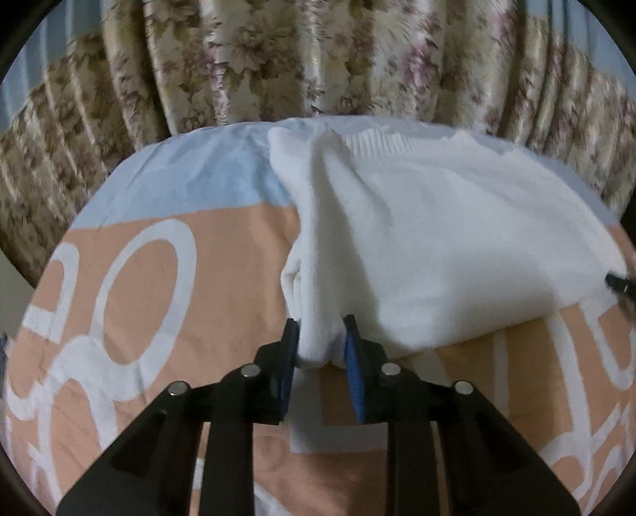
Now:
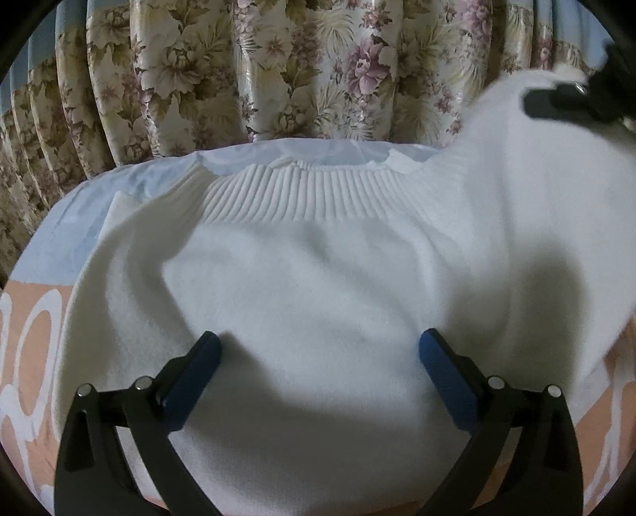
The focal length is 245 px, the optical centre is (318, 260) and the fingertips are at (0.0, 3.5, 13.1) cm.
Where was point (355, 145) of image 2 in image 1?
[425, 126]
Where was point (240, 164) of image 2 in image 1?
[349, 129]
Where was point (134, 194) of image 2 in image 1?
[246, 144]
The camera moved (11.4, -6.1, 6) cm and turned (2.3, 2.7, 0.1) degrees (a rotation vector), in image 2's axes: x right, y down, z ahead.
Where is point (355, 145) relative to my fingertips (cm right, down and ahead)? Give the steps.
Match in image 1: (425, 126)
Lens distortion: too large to triangulate
Estimated depth ≈ 29.6 cm
Right of the camera ≈ 4.9 cm
Down from the camera ≈ -15.2 cm
From the fingertips = (right, down, depth) - fingertips = (4.9, -15.2, 29.6) - (0.0, 3.5, 13.1) = (4.9, -18.7, 16.5) cm
Between the fingers? no
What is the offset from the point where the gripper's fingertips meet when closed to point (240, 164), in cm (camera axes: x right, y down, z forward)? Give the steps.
Match in image 1: (349, 129)
Lens distortion: too large to triangulate
Estimated depth ≈ 25.6 cm
Right of the camera ≈ -9.0 cm
Down from the camera ≈ -11.1 cm
From the fingertips = (right, down, depth) - fingertips = (-9.0, -11.1, 25.6) - (0.0, 3.5, 13.1) = (-9.0, -14.6, 12.5) cm
Between the fingers? no
